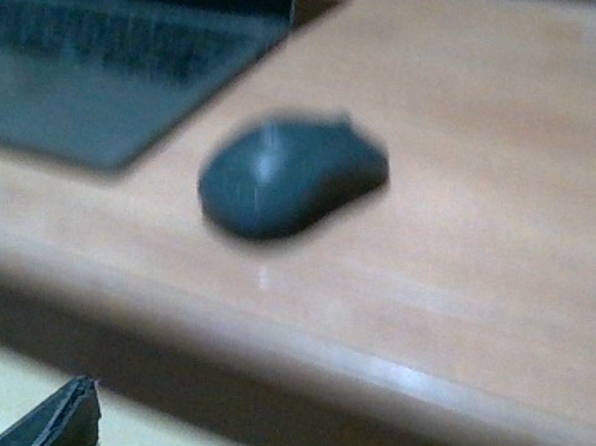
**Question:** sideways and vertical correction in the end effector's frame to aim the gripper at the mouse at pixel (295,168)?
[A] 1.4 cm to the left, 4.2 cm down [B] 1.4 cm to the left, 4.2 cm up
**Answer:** [A] 1.4 cm to the left, 4.2 cm down

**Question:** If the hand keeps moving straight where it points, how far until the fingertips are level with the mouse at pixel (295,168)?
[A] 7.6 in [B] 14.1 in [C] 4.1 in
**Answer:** [A] 7.6 in

